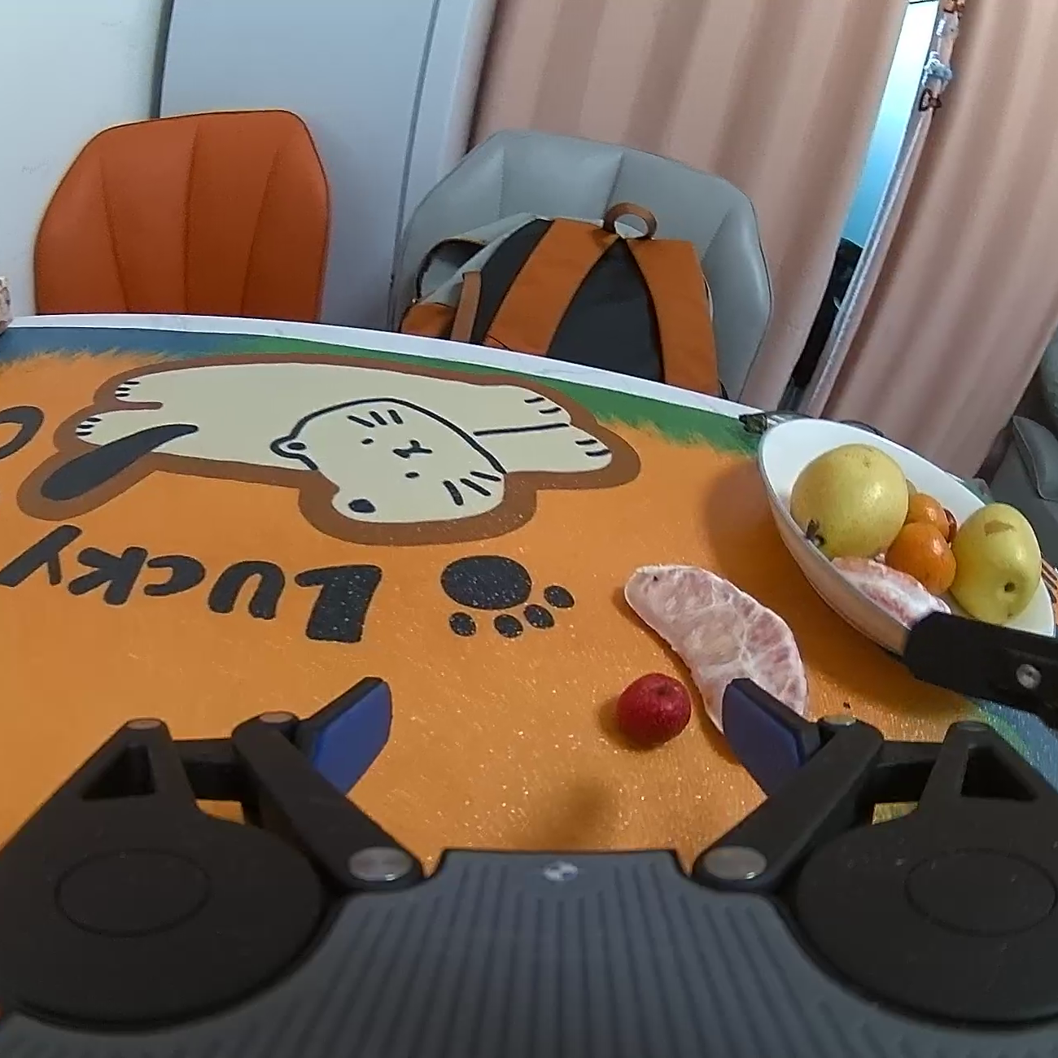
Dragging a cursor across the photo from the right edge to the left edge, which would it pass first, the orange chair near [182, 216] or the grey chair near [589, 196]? The grey chair
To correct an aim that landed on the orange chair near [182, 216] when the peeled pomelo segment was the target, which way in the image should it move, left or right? Right
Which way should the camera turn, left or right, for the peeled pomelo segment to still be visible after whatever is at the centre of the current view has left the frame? Right
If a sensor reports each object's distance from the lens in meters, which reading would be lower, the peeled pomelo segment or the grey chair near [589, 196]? The peeled pomelo segment
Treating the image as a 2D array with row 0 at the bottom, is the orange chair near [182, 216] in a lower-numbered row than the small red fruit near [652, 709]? No
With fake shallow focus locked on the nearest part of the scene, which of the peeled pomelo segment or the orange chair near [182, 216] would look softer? The orange chair
